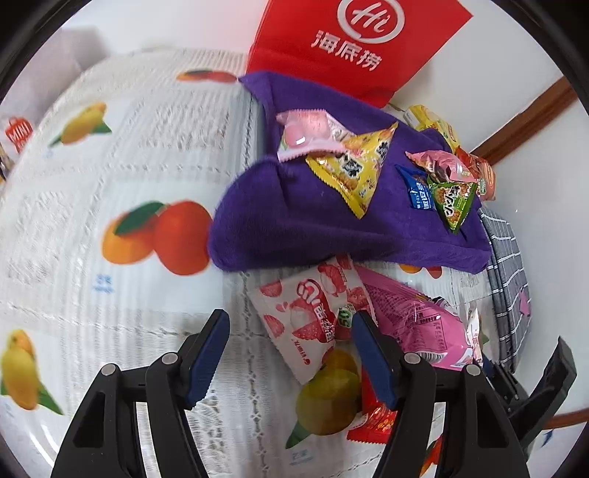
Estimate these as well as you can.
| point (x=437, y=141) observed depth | 0.303 meters. |
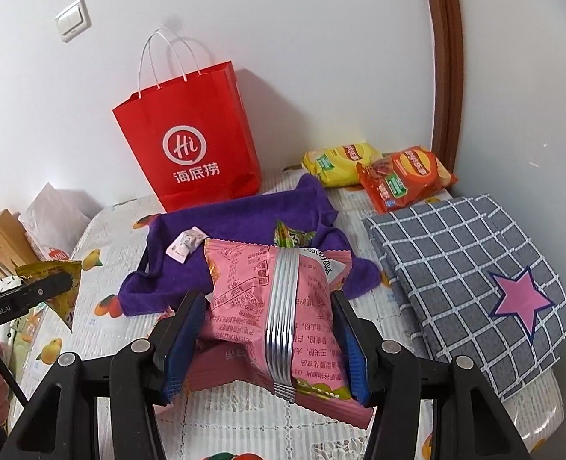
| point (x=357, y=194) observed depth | 0.511 meters. |
